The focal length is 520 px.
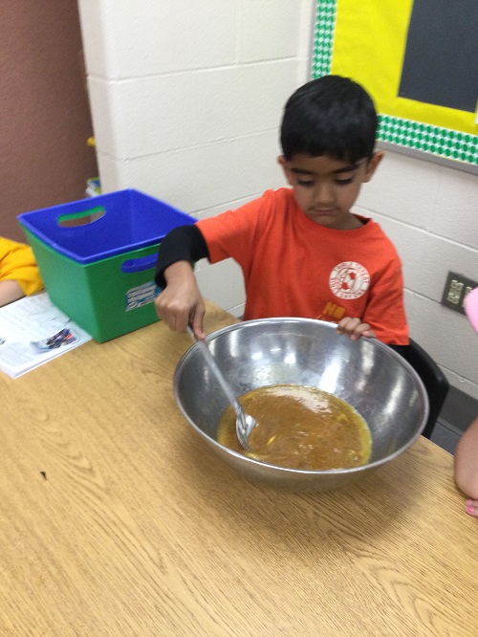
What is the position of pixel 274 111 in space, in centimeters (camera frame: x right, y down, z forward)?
(11, -63, 158)

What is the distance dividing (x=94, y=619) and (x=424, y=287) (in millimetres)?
1311

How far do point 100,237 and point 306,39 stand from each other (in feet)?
2.93

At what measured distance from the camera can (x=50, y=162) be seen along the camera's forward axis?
179 centimetres

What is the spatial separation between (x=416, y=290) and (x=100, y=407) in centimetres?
111

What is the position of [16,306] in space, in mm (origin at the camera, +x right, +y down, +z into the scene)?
(-459, -25, 1076)

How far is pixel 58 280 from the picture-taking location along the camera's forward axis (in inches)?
39.4

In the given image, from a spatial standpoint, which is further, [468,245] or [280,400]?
[468,245]

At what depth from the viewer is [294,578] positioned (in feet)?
1.91

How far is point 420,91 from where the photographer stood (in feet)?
4.42

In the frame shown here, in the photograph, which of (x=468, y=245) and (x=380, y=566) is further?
(x=468, y=245)

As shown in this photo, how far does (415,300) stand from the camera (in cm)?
161

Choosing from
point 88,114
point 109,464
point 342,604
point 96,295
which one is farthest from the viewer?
point 88,114

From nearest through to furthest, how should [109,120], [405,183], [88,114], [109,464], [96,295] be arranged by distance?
[109,464]
[96,295]
[109,120]
[405,183]
[88,114]

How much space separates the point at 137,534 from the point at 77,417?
235mm

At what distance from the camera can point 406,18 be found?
1.31 m

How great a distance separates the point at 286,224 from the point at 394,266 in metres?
0.22

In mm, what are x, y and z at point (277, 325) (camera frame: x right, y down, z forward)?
(65, 12, 878)

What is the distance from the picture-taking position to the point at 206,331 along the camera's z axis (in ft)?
3.27

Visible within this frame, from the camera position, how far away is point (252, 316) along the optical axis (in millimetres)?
1112

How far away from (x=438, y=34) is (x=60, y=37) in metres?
1.13

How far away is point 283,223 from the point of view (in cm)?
102

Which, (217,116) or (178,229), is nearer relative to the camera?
(178,229)
